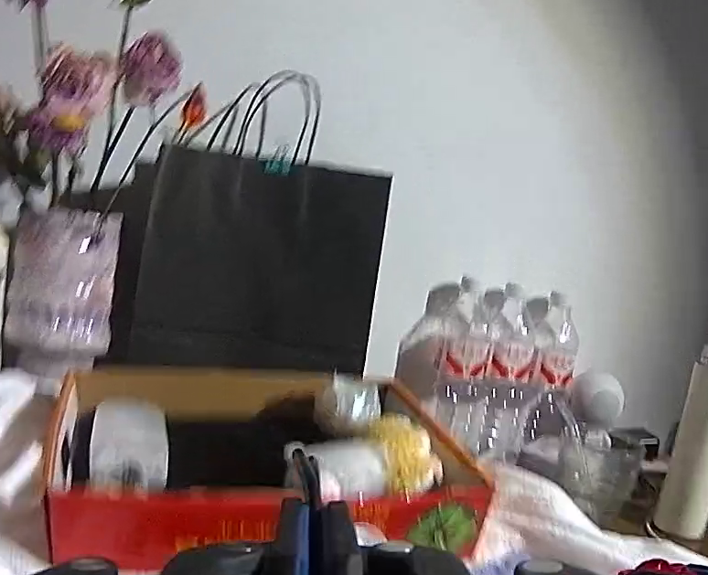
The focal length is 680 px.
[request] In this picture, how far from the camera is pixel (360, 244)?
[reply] Approximately 71.1 centimetres.
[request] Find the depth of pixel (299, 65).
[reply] Its depth is about 78.3 centimetres.
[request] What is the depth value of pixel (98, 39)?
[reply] Roughly 73.5 centimetres from the viewpoint.
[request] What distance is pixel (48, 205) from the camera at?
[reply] 65.1 centimetres, roughly.
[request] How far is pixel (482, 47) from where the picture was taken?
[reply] Around 82.2 centimetres.
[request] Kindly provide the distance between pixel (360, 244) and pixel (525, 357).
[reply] Somewhere around 27.4 centimetres.
